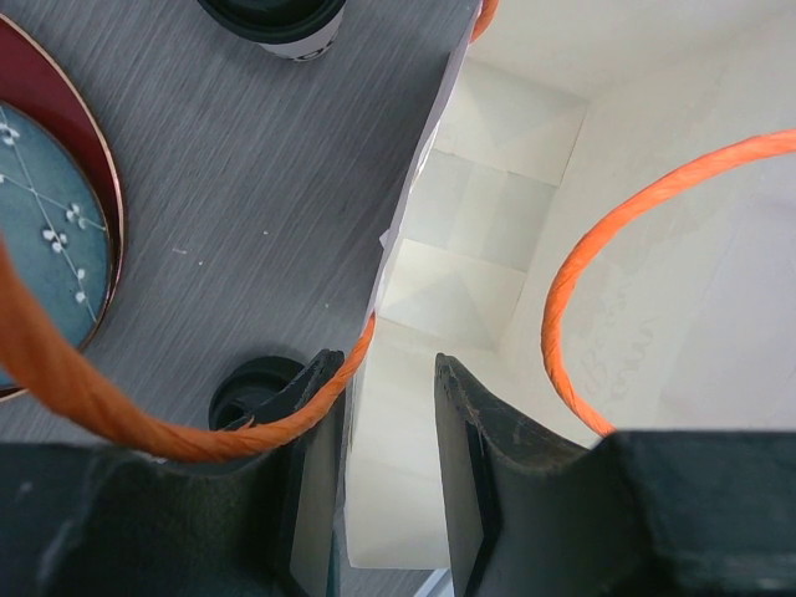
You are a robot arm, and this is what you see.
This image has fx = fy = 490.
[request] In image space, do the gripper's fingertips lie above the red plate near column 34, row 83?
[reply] No.
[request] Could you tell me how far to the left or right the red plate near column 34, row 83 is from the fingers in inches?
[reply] Left 9.6 inches.
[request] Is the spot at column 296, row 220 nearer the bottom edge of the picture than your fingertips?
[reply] No.
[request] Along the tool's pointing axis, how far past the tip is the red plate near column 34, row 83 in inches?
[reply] 9.7 inches.
